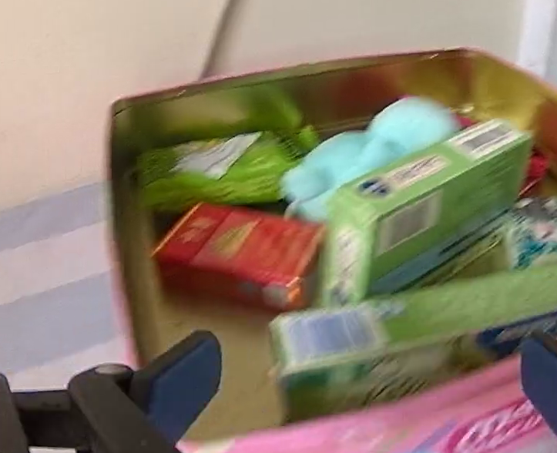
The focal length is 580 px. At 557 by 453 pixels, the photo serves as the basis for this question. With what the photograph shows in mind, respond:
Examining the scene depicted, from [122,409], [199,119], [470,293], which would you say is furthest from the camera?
[199,119]

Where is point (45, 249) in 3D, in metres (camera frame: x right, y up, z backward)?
(-0.148, -0.015, -0.343)

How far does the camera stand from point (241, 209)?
1.094ft

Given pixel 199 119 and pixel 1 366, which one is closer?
pixel 1 366

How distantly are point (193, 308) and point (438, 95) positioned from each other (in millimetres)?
253

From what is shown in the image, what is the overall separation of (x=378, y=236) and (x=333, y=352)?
51mm

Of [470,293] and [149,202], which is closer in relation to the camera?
[470,293]

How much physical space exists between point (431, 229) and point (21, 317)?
0.218 m

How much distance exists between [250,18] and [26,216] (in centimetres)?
21.6

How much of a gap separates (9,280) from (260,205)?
0.520 feet

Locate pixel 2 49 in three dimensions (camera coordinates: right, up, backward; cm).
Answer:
(-18.9, 11.5, -34.4)

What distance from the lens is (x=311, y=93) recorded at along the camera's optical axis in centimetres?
39.3

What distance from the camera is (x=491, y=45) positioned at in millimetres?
526

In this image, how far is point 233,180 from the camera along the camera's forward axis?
0.334 metres

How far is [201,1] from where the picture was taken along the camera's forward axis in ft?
1.282

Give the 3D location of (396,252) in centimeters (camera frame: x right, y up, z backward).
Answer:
(4.9, -1.1, -23.6)

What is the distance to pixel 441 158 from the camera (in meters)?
0.248

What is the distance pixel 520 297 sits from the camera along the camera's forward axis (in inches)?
8.65

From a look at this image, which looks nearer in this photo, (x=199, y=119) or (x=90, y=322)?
(x=90, y=322)

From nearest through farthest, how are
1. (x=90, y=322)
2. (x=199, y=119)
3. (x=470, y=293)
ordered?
(x=470, y=293)
(x=90, y=322)
(x=199, y=119)

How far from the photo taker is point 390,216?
22.4cm

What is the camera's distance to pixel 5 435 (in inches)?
3.06

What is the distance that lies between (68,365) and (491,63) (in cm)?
34.5
